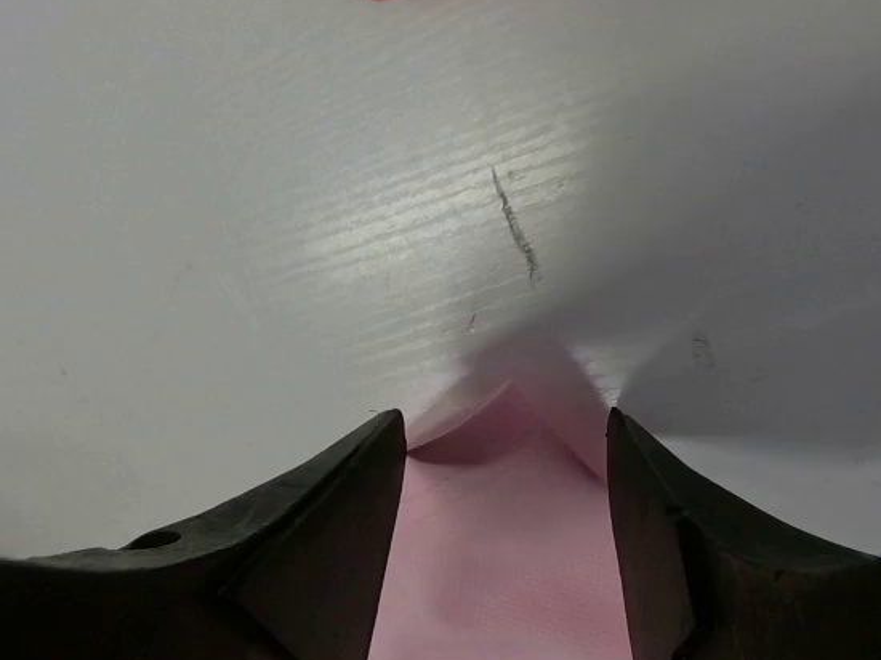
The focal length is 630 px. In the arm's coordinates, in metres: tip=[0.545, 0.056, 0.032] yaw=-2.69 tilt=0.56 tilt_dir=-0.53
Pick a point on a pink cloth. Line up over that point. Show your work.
Pink cloth: at (500, 636)
Spot straight below the gripper: (520, 401)
Error right in the picture ≈ -0.007 m
Error up in the picture ≈ -0.085 m
Picture right, in the arm's axes = (cos(yaw), sin(yaw)) = (cos(-2.69), sin(-2.69)) = (-0.900, -0.436)
Picture up, in the arm's axes = (-sin(yaw), cos(yaw)) = (0.436, -0.900)
Move = error right × picture right + error up × picture up = -0.007 × (-0.900, -0.436) + (-0.085) × (0.436, -0.900) = (-0.031, 0.080) m
New position = tip + move = (0.545, 0.056) + (-0.031, 0.080) = (0.514, 0.136) m
Length of the move = √((-0.031)² + 0.080²) = 0.086 m
Lined up already (within 0.02 m)? 0.086 ≥ 0.02, so no
